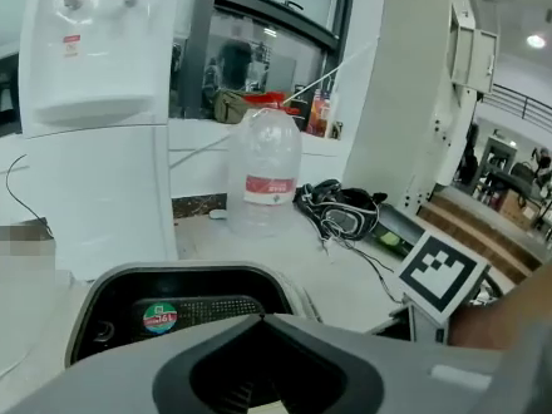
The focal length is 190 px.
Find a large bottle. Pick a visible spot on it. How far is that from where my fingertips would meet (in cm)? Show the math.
Where the fingertips would meet: at (275, 309), depth ≈ 11.0 cm
Large bottle: at (267, 143), depth ≈ 55.8 cm
Ahead = object depth − fingertip depth = 55.8 − 11.0 = 44.8 cm
Right of the fingertips ≈ 0.9 cm
Down from the fingertips ≈ -29.9 cm
Total distance = √(ahead² + right² + down²) = √(44.8² + 0.9² + (-29.9)²) = 53.9 cm
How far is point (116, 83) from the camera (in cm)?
25.0
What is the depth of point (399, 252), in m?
0.733
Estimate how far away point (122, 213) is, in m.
0.374
